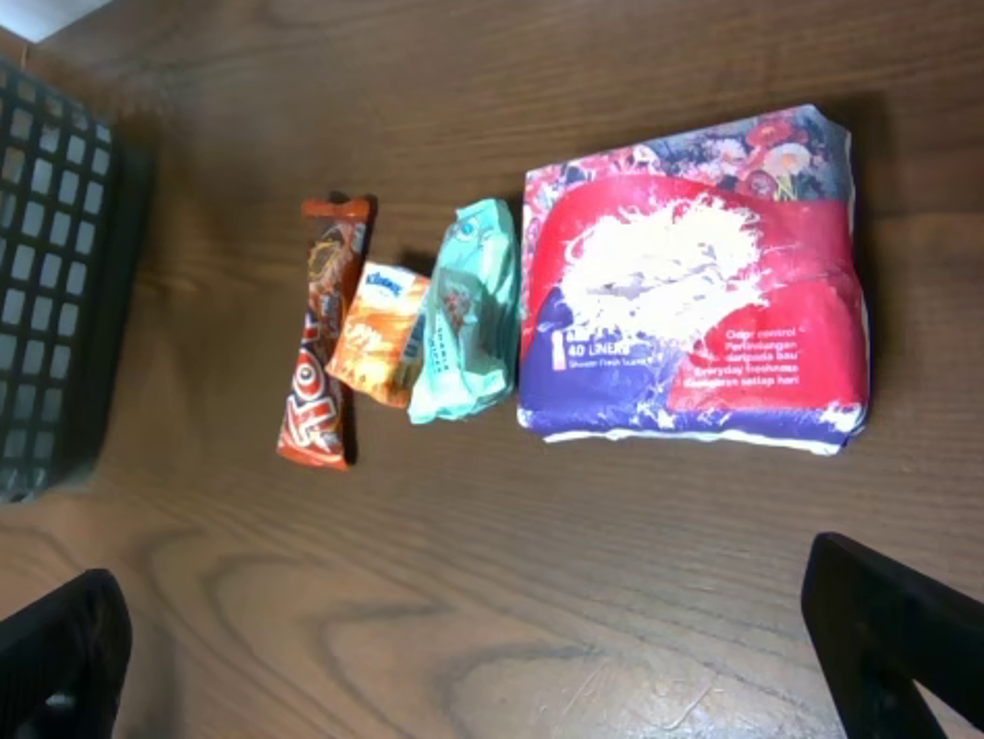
(1) To centre the orange packet located at (310, 445) in the shot, which way should the camera pan, right or left?
Solution: left
(2) If the image were flipped vertically, which would be further left, the teal packet located at (472, 304) or the orange packet located at (310, 445)?
Solution: the orange packet
